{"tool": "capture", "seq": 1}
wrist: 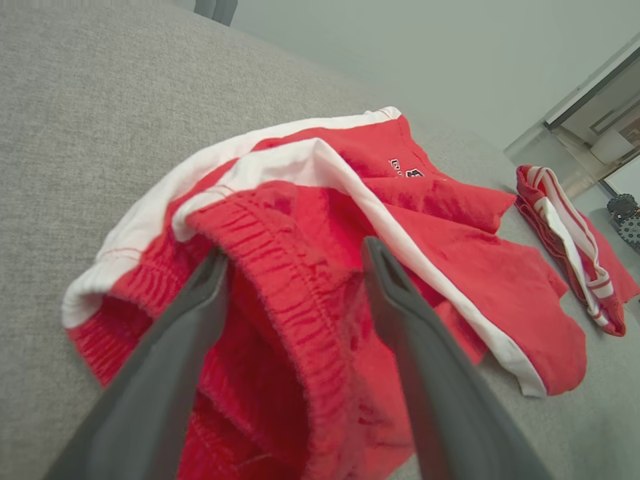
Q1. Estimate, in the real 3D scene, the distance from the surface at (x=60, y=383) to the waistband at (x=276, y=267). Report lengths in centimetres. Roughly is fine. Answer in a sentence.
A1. I'd say 8 cm.

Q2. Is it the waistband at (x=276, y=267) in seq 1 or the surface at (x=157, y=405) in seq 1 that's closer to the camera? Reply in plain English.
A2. The surface at (x=157, y=405) in seq 1, by the look of it.

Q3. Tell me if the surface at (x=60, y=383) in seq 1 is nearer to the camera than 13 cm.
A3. Yes

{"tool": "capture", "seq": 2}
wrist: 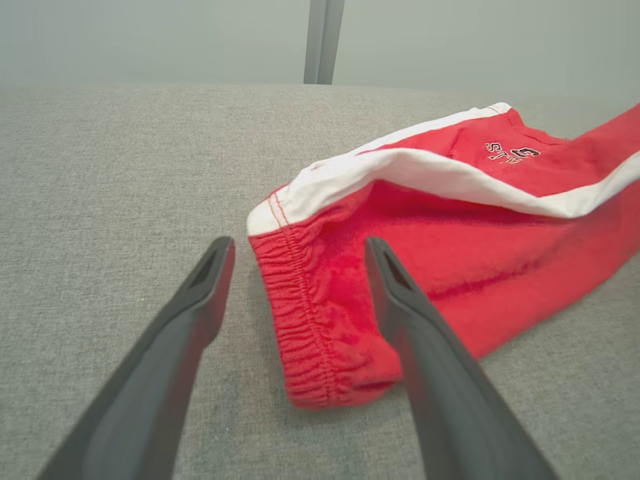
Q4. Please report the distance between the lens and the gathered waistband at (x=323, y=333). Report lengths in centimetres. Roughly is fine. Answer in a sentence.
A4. I'd say 13 cm.

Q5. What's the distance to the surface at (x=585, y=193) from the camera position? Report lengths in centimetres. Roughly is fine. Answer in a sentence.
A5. It's 19 cm away.

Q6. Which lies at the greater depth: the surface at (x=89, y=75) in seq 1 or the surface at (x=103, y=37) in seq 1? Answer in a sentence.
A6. My answer is the surface at (x=103, y=37) in seq 1.

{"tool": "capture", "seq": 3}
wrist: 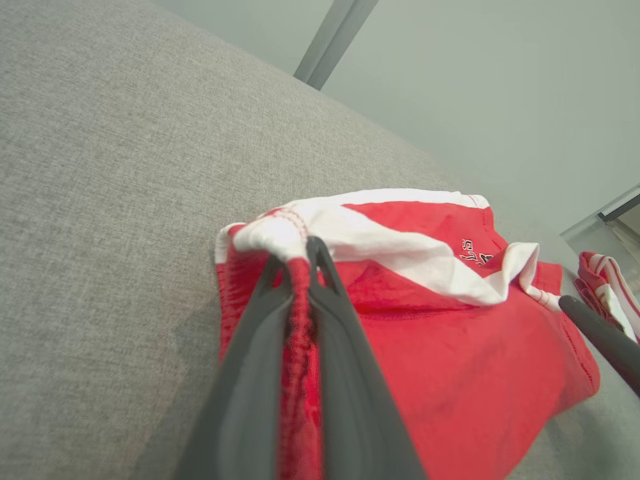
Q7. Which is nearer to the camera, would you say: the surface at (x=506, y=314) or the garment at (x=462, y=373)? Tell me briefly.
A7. Should be the garment at (x=462, y=373).

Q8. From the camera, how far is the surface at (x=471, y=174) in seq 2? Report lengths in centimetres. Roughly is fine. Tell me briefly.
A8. 17 cm, roughly.

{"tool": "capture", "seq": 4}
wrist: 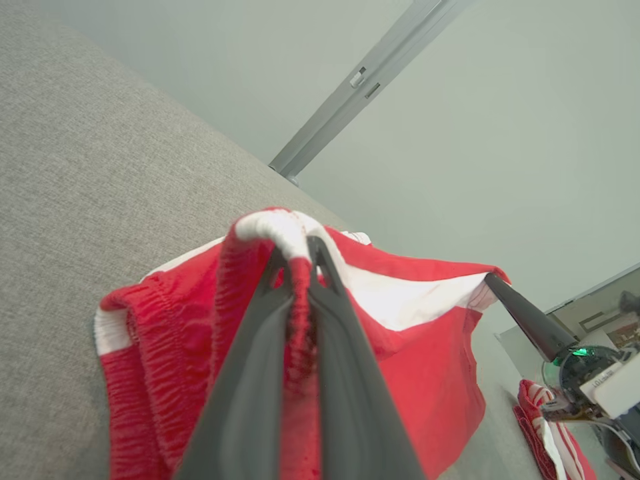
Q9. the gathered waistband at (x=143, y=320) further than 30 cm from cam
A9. No

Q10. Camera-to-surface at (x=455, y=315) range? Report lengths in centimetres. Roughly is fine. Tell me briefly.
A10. About 29 cm.

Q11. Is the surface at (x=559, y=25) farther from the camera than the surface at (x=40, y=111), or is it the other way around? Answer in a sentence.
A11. It's the surface at (x=559, y=25).

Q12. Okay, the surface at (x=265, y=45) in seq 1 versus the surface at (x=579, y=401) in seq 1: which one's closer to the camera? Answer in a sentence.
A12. The nearer one is the surface at (x=579, y=401) in seq 1.

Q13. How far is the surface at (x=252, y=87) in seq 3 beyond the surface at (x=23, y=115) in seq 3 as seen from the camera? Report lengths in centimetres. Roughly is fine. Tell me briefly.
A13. 14 cm more distance.

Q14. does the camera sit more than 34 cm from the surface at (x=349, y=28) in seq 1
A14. Yes

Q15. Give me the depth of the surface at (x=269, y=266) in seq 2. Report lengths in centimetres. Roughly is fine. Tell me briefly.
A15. About 14 cm.

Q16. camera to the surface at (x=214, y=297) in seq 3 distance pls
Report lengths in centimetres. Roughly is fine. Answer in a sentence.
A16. Its depth is about 14 cm.

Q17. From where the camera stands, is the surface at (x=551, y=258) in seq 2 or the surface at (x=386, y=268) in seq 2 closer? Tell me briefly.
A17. Looks like the surface at (x=386, y=268) in seq 2.

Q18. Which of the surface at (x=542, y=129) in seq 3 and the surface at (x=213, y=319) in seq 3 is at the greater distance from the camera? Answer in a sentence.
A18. That would be the surface at (x=542, y=129) in seq 3.

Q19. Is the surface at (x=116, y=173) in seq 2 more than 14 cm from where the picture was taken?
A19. Yes

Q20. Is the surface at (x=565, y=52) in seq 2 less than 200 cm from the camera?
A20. Yes

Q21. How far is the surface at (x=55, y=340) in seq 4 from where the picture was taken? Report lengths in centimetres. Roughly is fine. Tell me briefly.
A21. Depth: 12 cm.

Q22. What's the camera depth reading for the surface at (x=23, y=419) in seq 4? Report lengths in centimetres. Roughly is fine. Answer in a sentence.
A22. It's roughly 10 cm from the lens.

